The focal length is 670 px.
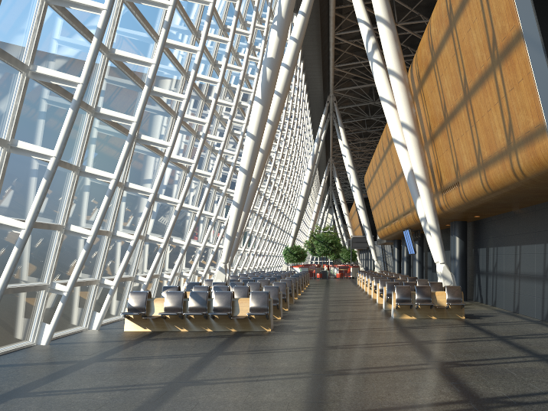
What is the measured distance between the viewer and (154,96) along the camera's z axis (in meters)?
16.1

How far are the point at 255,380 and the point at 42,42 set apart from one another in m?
5.98

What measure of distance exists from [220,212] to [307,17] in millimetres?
8568

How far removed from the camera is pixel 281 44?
70.8ft

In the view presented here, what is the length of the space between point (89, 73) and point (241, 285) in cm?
1188

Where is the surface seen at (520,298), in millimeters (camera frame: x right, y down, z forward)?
(7073, 2673, 18852)

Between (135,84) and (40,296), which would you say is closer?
(40,296)

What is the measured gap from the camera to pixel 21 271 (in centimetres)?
1158

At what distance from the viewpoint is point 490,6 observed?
489 inches

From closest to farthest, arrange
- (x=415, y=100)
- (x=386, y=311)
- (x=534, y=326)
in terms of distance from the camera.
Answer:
(x=534, y=326), (x=386, y=311), (x=415, y=100)

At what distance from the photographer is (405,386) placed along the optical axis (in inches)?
321

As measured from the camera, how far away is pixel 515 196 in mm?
15327

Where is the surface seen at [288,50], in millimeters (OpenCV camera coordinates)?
(553, -5760, 25716)

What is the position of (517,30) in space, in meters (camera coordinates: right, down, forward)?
(4.07, -2.91, 11.31)

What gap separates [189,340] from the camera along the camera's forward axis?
13192 mm

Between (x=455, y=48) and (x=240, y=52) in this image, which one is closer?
(x=455, y=48)

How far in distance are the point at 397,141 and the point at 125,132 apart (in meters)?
12.2

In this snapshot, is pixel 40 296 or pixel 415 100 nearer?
pixel 40 296

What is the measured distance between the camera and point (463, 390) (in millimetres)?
7856

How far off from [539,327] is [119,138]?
33.8 feet

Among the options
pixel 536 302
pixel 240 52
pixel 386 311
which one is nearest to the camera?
pixel 536 302

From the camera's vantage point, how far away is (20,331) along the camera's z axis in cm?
1207

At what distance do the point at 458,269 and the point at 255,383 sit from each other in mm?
18134
